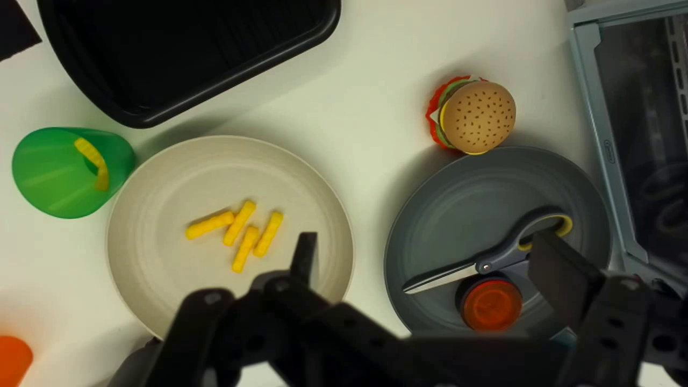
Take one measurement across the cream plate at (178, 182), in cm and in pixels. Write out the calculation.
True size ≈ 23.8 cm
Edges: (106, 252), (341, 204)
Size in the image = √((341 - 106)² + (252 - 204)²) = 240 px
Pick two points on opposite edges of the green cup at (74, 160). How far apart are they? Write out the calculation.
True size ≈ 7.9 cm
Edges: (74, 127), (74, 218)
Size in the image = 218 - 127 = 91 px
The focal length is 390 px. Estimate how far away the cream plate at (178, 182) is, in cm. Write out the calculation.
Depth = focal length × true size / size in the image = 390 × 23.8 / 240 = 38.7 cm
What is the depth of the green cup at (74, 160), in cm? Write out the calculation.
Depth = focal length × true size / size in the image = 390 × 7.9 / 91 = 33.9 cm
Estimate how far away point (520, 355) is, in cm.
9.0
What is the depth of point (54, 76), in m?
0.380
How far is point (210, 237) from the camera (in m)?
0.425
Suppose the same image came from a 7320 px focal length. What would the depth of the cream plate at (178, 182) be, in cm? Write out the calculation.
Depth = focal length × true size / size in the image = 7320 × 23.8 / 240 = 725.9 cm
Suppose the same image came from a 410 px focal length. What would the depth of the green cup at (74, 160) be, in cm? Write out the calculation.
Depth = focal length × true size / size in the image = 410 × 7.9 / 91 = 35.6 cm
